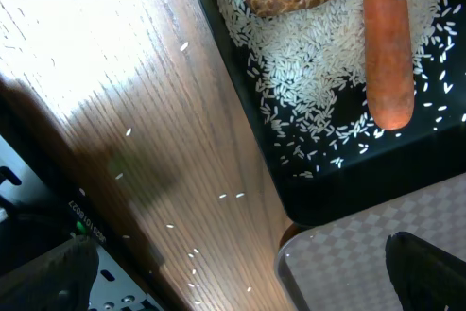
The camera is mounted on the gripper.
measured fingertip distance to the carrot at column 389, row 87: 15 cm
